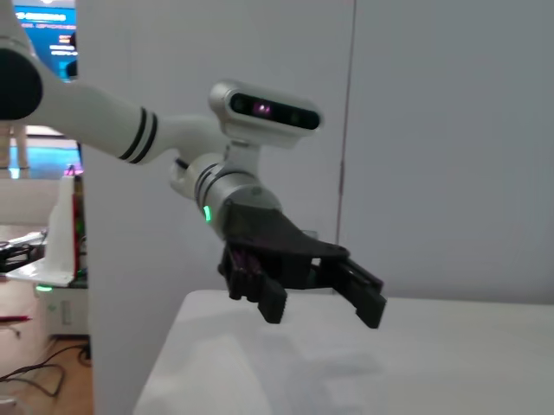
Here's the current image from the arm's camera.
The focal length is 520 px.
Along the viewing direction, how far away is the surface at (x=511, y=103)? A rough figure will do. ~72 centimeters
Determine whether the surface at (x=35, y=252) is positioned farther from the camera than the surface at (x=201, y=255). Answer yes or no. yes
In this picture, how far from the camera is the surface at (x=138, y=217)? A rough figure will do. ~78 centimeters
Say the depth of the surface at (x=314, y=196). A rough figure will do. ~76 centimeters
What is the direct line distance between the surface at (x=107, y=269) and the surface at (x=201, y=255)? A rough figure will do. ~14 centimeters
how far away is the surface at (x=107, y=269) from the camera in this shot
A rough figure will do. ~80 centimeters
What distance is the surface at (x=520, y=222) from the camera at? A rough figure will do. ~77 centimeters
